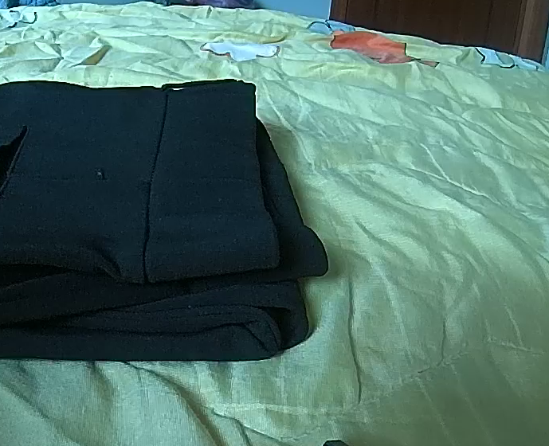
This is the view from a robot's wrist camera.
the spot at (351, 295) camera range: 22.0 cm
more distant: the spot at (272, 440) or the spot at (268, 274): the spot at (268, 274)
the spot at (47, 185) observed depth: 21.5 cm
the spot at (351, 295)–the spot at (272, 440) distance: 7.6 cm
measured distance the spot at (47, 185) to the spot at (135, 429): 10.7 cm
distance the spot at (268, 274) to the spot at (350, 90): 26.8 cm
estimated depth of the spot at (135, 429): 15.1 cm
